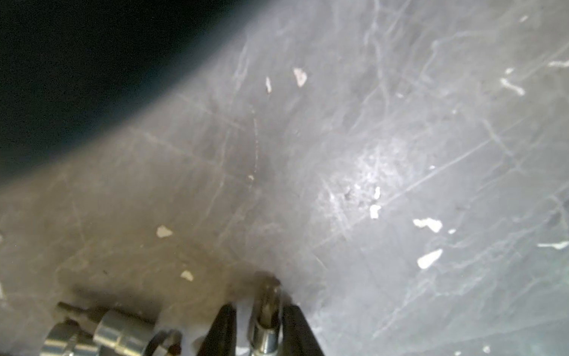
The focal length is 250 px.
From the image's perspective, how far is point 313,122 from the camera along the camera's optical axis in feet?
0.27

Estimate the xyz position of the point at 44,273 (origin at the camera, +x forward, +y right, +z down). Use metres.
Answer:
(0.081, -0.086, 0.032)

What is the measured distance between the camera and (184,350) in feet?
0.32

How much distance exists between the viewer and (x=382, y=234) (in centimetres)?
9.7

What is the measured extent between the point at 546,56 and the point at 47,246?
0.17 meters

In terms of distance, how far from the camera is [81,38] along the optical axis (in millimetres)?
63

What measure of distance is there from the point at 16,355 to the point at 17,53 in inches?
4.19

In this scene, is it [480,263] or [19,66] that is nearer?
[19,66]

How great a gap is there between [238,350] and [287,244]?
49 millimetres

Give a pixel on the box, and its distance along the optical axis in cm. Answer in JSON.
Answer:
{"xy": [29, 55], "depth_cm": 6.2}

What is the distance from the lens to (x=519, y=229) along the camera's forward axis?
0.345 ft

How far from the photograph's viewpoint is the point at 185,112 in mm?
74

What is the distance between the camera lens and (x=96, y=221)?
79 millimetres

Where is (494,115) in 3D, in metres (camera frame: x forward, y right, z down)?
(0.091, 0.068, -0.019)

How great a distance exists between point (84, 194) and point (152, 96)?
39mm

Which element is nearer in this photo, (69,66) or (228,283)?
(69,66)

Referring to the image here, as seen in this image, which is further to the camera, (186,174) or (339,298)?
(339,298)

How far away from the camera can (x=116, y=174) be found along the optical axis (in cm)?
7.6
